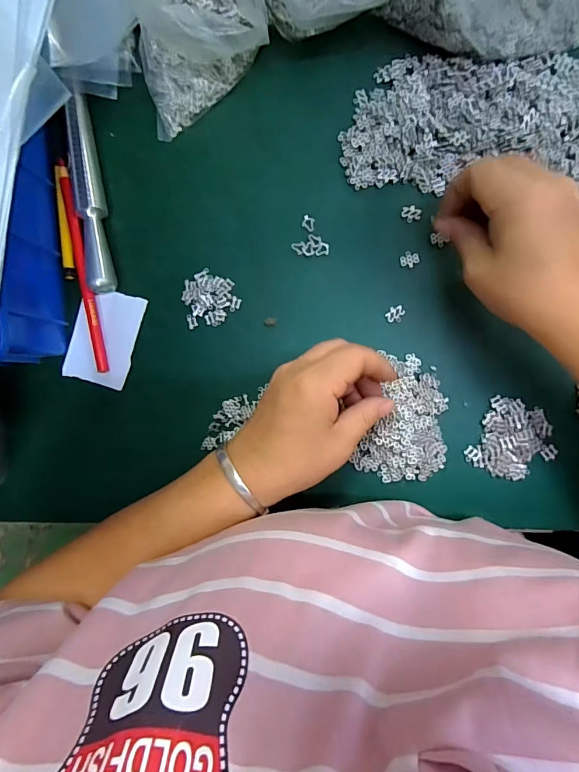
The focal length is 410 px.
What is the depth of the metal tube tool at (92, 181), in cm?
32.1
